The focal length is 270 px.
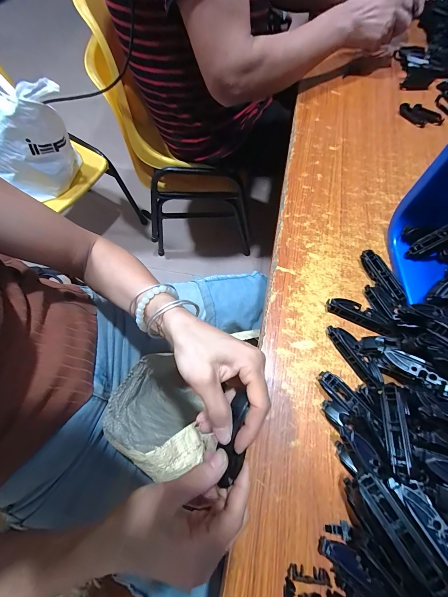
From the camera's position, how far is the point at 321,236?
15.10 inches

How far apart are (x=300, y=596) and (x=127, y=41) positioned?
31.34 inches

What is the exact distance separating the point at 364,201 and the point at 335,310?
198 millimetres

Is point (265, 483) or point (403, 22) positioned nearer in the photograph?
point (265, 483)

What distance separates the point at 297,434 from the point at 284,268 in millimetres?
200

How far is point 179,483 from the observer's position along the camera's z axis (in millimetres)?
203

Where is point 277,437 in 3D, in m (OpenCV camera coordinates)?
(0.056, 0.145, 0.279)

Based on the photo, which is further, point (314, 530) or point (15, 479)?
point (15, 479)

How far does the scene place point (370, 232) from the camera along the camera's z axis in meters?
0.387

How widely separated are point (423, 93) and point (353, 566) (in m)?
0.733

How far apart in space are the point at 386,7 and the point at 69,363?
74.1cm

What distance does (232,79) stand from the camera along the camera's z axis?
42.8cm

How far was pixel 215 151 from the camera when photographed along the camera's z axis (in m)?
0.659

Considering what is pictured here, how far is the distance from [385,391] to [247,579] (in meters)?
0.208

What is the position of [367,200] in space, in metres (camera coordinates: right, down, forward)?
(0.219, -0.149, 0.408)

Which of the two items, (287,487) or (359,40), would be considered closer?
(287,487)

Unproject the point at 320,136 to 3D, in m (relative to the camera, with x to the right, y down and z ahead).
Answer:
(0.169, -0.283, 0.467)

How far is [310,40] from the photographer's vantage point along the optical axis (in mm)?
462

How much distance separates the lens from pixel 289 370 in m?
0.308

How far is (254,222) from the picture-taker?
116.3cm

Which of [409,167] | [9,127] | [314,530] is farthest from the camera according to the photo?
[9,127]

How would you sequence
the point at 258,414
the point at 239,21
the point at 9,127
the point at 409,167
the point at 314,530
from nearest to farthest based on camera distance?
1. the point at 258,414
2. the point at 314,530
3. the point at 239,21
4. the point at 409,167
5. the point at 9,127

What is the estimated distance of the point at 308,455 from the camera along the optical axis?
0.272 meters
